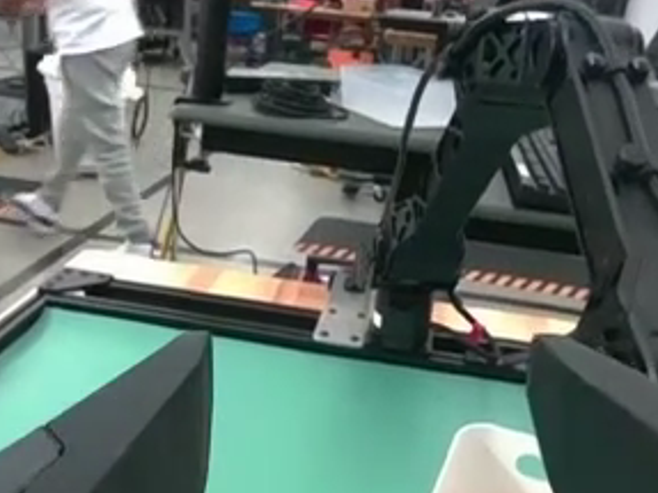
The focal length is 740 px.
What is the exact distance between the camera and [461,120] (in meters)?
0.494

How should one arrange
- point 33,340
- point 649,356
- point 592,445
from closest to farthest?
1. point 592,445
2. point 649,356
3. point 33,340

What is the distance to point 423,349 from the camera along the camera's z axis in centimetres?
73.3

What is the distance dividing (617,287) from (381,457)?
1.107 feet

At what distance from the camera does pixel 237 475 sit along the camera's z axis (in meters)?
0.555

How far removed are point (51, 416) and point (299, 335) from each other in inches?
9.80

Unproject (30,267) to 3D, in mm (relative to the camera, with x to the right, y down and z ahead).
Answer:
(-1157, 80, 2843)

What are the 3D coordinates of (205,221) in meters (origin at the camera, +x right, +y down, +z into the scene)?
(-0.589, -0.120, 3.505)

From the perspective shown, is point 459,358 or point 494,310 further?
point 494,310

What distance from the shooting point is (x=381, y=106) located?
3.693ft

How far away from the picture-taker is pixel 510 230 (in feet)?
3.438

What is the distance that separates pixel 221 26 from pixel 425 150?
0.516m

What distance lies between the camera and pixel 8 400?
2.006ft

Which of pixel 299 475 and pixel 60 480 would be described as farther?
pixel 299 475

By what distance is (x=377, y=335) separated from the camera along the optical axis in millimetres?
747

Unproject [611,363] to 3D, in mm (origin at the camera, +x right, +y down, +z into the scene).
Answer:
(36, 15, 95)

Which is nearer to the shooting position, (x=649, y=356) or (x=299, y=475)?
(x=649, y=356)

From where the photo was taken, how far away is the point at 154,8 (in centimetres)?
551.1

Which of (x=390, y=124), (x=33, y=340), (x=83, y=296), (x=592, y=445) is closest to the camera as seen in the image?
(x=592, y=445)

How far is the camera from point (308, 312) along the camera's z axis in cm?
79.3

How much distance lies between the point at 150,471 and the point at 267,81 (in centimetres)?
116.5

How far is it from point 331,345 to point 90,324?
24.3 centimetres

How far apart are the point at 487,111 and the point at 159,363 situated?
417 millimetres
